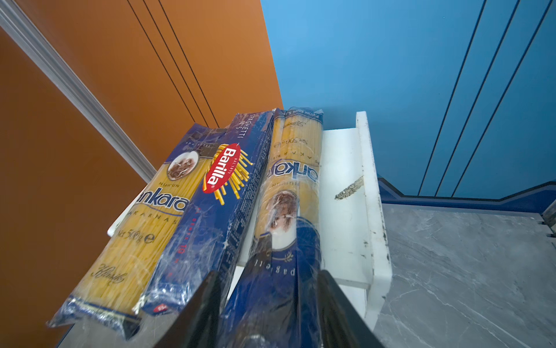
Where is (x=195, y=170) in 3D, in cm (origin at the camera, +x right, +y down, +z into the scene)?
(-10.5, 0.1, 26.7)

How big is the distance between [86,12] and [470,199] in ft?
3.298

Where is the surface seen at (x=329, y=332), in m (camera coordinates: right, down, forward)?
(0.024, 0.062, 0.080)

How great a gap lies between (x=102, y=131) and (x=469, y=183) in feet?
3.510

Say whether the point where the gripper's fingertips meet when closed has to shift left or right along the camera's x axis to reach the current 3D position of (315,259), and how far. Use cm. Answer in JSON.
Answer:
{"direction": "right", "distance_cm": 3.1}

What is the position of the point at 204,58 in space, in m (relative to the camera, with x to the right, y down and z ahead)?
(-0.151, -0.232, 0.435)

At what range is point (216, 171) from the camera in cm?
22.3

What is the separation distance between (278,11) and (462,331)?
624mm

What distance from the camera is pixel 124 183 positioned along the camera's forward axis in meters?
0.729

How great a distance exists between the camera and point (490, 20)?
0.923 ft

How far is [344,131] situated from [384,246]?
179mm

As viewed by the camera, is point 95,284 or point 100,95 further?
point 100,95

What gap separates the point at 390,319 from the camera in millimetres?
386

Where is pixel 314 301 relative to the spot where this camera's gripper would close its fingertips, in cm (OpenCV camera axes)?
(2.7, 2.7, 2.9)

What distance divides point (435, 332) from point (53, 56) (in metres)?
1.074

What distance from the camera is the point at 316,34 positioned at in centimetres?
35.0

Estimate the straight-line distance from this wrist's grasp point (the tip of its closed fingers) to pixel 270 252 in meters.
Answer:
0.052

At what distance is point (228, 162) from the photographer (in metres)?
0.232

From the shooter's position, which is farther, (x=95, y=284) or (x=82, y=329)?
(x=82, y=329)

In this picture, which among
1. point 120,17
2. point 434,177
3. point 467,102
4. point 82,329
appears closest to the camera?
point 467,102

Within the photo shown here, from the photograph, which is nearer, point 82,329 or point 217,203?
point 217,203

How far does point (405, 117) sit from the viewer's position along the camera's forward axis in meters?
0.407

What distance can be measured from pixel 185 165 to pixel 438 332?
519 millimetres

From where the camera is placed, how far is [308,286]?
0.420 feet

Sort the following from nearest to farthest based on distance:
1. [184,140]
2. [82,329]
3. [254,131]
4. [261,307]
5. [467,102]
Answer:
[261,307] < [254,131] < [184,140] < [467,102] < [82,329]

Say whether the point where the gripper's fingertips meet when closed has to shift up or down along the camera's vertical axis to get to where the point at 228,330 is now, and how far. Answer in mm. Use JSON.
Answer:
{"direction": "down", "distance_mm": 42}

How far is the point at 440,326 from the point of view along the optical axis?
1.184 ft
